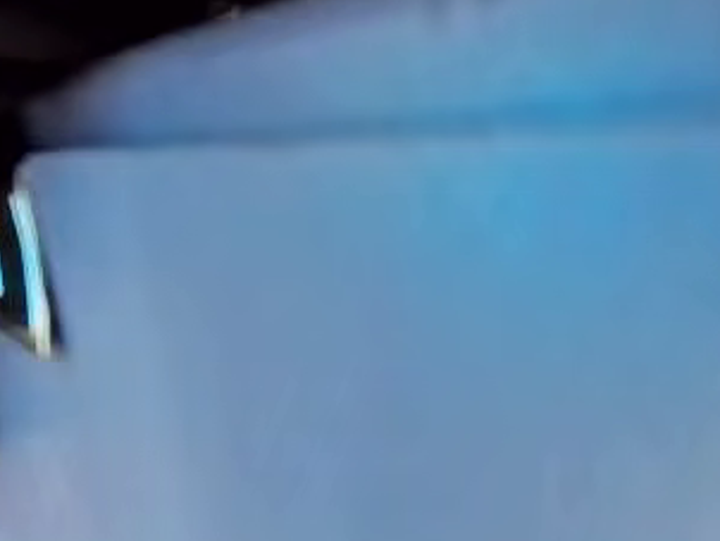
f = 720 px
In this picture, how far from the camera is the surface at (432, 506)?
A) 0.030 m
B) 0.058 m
B) 0.058 m
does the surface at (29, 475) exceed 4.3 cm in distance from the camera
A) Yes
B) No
A) Yes
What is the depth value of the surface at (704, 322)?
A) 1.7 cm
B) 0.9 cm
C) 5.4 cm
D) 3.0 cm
D) 3.0 cm
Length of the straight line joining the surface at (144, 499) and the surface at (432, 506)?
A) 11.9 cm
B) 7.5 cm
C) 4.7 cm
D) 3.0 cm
D) 3.0 cm
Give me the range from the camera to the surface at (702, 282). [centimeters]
3.0 cm
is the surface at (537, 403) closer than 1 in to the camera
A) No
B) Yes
A) No
